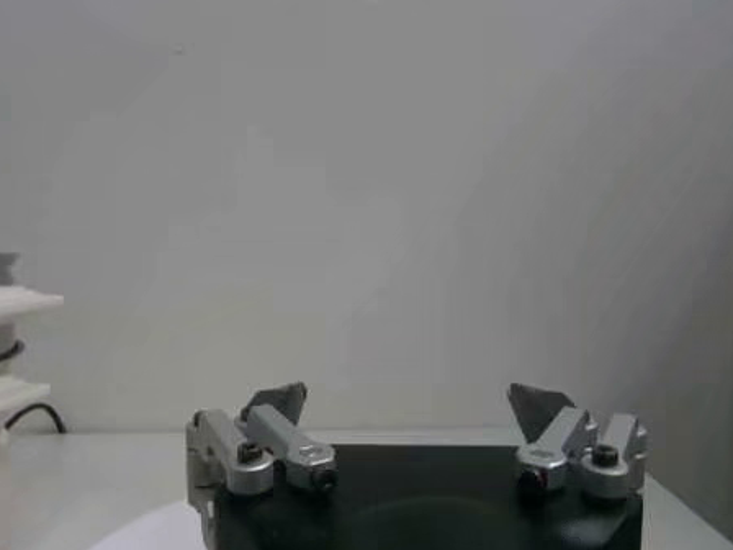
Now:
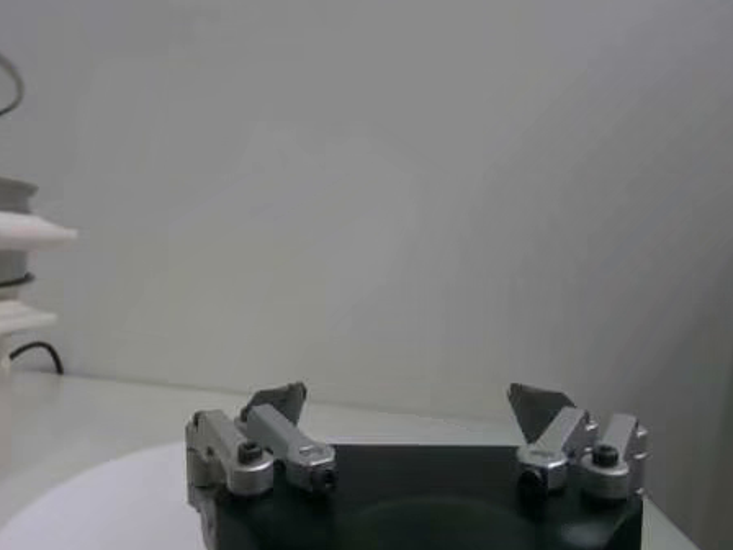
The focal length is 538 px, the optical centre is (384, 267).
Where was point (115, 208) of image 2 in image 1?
[100, 260]
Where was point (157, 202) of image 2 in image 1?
[142, 248]
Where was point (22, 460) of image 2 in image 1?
[31, 534]
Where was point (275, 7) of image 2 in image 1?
[239, 40]
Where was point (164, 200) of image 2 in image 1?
[149, 246]
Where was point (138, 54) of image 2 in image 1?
[106, 103]
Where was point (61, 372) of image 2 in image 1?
[62, 431]
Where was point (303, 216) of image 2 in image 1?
[291, 246]
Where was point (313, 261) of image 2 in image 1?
[306, 289]
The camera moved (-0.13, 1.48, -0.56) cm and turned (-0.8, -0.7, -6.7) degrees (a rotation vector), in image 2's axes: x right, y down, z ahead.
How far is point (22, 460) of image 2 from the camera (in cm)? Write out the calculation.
Match in image 1: (31, 534)
Lens distortion: small
Without the rotation = (31, 534) rotated by (0.8, 0.7, 6.7) degrees = (15, 481)
Parallax in y = 481 − 460 = 21 px
Pixels from centre = 481 − 267 = 214 px
Depth = (focal length × move down − pixels from centre × move ahead) / parallax = (538 × 1.48 − 214 × (-0.56)) / 21 = (796.24 − (-119.84)) / 21 = 916.08 / 21 = 43.6 cm
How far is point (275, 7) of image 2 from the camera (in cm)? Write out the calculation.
Match in image 1: (239, 40)
Lens distortion: small
Without the rotation = (239, 40) rotated by (0.8, 0.7, 6.7) degrees = (273, 17)
Parallax in y = 17 − 7 = 10 px
Pixels from centre = 17 − 267 = -250 px
Depth = (focal length × move down − pixels from centre × move ahead) / parallax = (538 × 1.48 − (-250) × (-0.56)) / 10 = (796.24 − 140) / 10 = 656.24 / 10 = 65.6 cm
